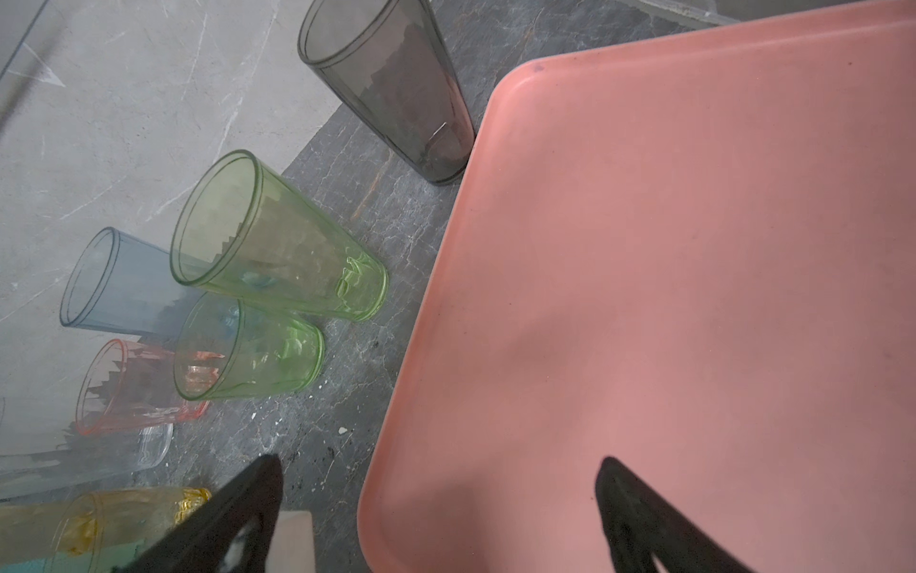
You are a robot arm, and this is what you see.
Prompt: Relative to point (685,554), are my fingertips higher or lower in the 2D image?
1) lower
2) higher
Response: 2

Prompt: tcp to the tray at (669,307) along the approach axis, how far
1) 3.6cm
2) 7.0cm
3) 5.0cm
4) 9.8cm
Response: 4

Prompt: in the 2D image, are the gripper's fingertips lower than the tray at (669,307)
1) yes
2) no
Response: 1

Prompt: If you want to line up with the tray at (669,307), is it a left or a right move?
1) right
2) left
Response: 1

